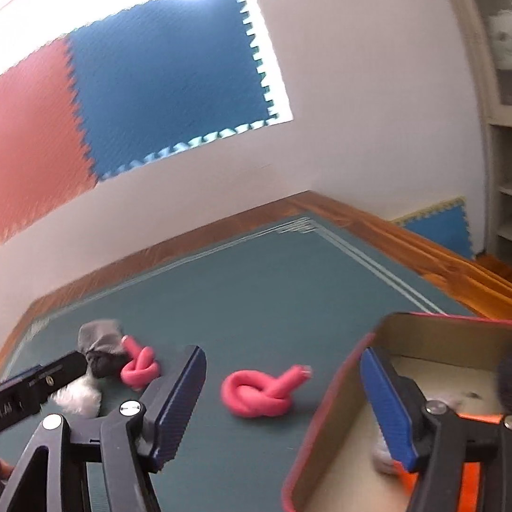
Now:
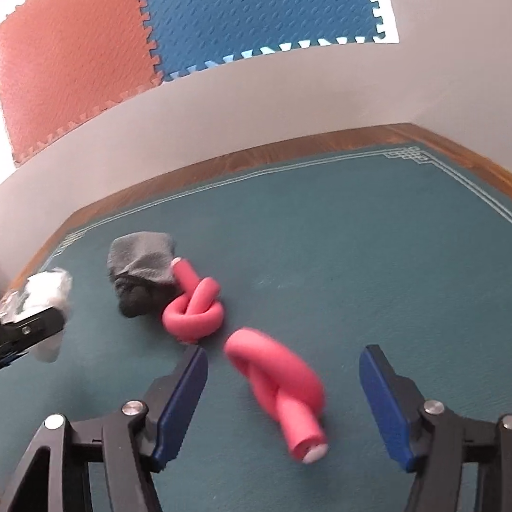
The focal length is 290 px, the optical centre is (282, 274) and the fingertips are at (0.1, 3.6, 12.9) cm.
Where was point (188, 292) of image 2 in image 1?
[135, 357]
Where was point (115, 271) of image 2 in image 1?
[84, 349]
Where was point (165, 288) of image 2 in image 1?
[120, 357]
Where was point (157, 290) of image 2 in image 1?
[115, 359]
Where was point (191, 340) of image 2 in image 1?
[141, 386]
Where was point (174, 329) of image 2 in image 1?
[129, 381]
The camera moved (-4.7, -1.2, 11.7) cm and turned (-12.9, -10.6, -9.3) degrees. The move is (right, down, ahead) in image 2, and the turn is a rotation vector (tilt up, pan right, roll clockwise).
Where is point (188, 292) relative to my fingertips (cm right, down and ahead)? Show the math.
Match in image 1: (135, 357)
Lens distortion: too large to triangulate
Depth ≈ 22.5 cm
Right of the camera ≈ -7.6 cm
Down from the camera ≈ 1.5 cm
Offset = (right, down, depth) − fingertips = (-7.6, 1.5, 22.5) − (0.1, 3.6, 12.9) = (-7.7, -2.1, 9.6) cm
Would the fingertips close on that exact spot? no
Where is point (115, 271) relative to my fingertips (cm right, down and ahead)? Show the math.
Match in image 1: (84, 349)
Lens distortion: too large to triangulate
Depth ≈ 23.7 cm
Right of the camera ≈ -15.5 cm
Down from the camera ≈ -0.3 cm
Offset = (right, down, depth) − fingertips = (-15.5, -0.3, 23.7) − (0.1, 3.6, 12.9) = (-15.6, -3.9, 10.8) cm
Would the fingertips close on that exact spot? no
